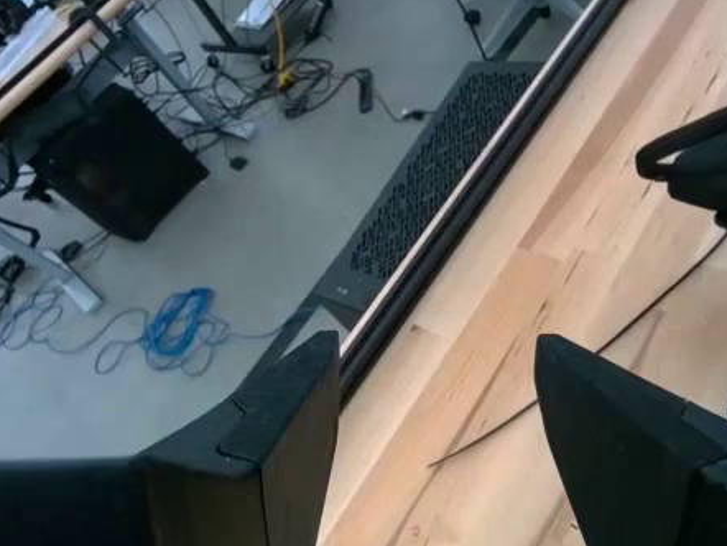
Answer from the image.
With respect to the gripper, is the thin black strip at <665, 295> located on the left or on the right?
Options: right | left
right
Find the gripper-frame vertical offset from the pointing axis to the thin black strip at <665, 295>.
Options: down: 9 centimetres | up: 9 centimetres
down: 9 centimetres
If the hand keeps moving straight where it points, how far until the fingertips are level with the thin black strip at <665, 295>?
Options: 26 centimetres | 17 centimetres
26 centimetres
